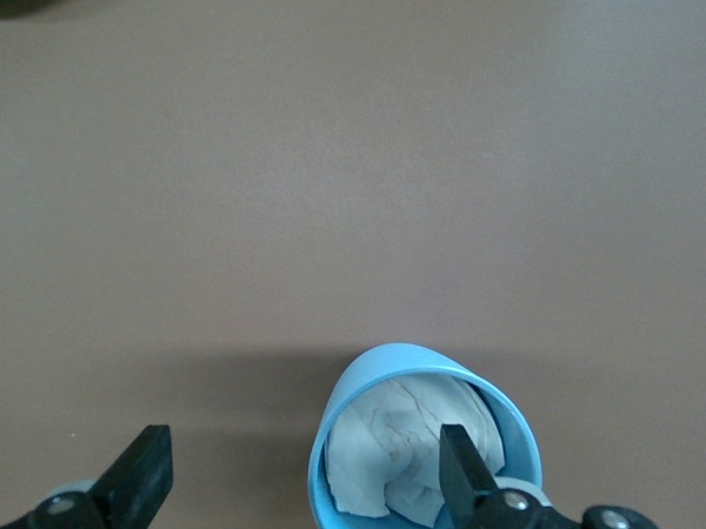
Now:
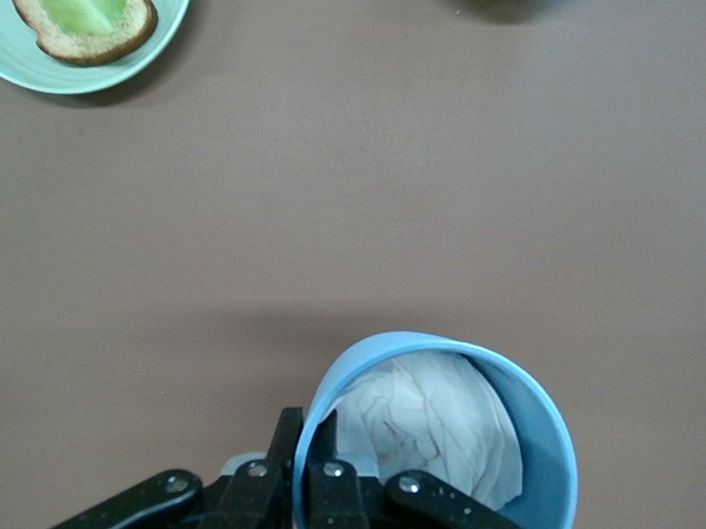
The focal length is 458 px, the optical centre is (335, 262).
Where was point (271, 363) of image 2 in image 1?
[233, 393]
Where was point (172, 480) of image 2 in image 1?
on the gripper
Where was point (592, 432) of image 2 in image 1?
out of view
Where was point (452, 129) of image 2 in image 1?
[496, 56]
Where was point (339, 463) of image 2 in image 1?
on the gripper
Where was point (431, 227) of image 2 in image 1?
[468, 193]
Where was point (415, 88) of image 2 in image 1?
out of view
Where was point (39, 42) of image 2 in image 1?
out of view
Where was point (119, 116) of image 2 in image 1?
[26, 34]
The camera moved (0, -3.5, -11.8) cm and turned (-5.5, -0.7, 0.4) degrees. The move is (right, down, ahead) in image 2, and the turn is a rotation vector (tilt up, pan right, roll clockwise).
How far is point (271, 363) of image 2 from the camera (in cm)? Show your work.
In image 1: (233, 393)
Lens distortion: small
Without the rotation = (233, 393) rotated by (5.5, 0.7, -0.4) degrees = (242, 347)
Disparity in x = 242 - 271 = -29 px
Pixels from centre = 242 - 335 = -93 px
Depth = (focal length × move right - pixels from centre × move ahead) / disparity = (458 × 0 - (-93) × (-11.8)) / (-29) = (0 - 1097.4) / (-29) = -1097.4 / (-29) = 37.8 cm
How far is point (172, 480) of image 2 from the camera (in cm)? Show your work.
In image 1: it moves with the camera, so can't triangulate
Depth ≈ 10.9 cm
